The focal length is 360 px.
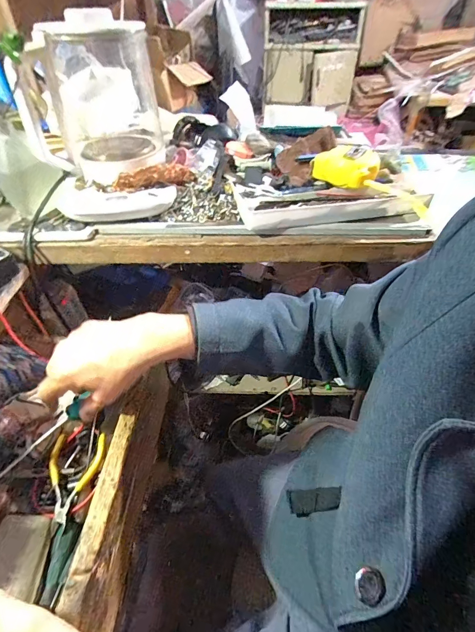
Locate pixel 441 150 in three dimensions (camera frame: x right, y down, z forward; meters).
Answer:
(1.115, -0.904, 1.947)

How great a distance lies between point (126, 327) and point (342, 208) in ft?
1.04

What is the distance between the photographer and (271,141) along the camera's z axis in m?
0.57

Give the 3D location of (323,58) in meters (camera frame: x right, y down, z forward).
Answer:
(0.557, -1.669, 2.307)

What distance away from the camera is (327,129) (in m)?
0.55

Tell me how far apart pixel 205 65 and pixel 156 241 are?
162.0 cm

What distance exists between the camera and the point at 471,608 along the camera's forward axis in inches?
9.24

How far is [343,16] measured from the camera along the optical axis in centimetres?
213.2

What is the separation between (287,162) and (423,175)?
157.8cm

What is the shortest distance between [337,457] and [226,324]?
0.883 feet

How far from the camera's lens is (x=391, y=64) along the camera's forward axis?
7.578 feet

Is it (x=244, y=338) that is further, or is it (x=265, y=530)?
(x=265, y=530)

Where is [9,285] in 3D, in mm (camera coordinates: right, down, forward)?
(-291, -39, 455)

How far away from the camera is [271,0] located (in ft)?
6.71

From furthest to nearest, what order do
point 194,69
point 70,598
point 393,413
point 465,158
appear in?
point 465,158 > point 194,69 > point 70,598 > point 393,413

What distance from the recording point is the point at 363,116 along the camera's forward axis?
2376mm

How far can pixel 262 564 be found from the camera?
507mm

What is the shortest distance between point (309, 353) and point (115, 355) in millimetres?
219

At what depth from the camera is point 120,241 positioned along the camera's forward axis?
49.7cm

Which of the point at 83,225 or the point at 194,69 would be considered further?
the point at 194,69

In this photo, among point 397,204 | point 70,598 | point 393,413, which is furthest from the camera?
point 397,204

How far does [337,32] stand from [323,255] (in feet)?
8.02

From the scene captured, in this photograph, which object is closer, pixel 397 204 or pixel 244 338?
pixel 244 338
